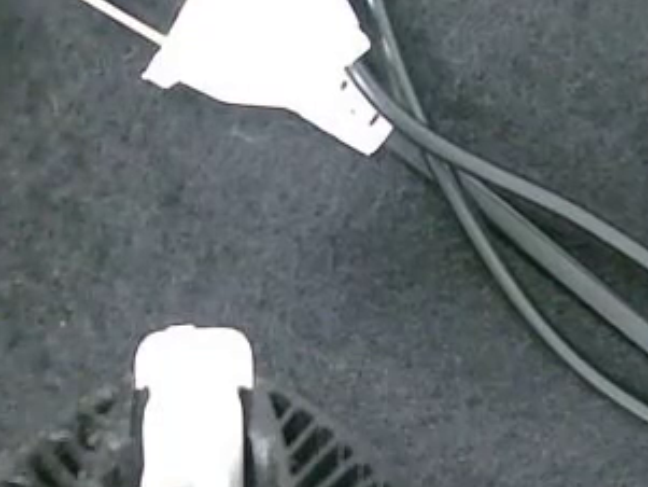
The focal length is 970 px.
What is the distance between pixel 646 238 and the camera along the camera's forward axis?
172 mm

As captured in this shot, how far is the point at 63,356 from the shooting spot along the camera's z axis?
0.555ft

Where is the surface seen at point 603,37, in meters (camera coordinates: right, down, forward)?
(0.045, -0.033, 0.164)

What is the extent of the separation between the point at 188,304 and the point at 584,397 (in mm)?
72

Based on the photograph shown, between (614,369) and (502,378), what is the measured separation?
0.065ft

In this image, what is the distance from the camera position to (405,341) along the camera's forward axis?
17.3 centimetres

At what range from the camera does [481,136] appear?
6.53 inches

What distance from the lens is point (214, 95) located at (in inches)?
6.20

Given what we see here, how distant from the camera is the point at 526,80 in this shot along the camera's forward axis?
0.539 ft

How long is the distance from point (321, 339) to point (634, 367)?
0.182 feet

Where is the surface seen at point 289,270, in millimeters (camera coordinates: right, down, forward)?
(-6, 5, 168)

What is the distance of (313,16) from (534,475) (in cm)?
9.2

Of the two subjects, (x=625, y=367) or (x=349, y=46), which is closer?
(x=349, y=46)

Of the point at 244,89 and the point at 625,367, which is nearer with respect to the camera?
the point at 244,89

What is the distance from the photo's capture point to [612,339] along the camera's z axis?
17.7 cm

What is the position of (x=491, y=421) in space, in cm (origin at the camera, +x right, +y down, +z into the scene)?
(3.0, 3.2, 17.8)

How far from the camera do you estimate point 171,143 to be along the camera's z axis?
0.16m

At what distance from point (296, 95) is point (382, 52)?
0.050 ft

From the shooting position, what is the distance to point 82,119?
0.523 ft

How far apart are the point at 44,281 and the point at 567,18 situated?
9.7 cm

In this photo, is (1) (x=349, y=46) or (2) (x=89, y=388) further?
(2) (x=89, y=388)
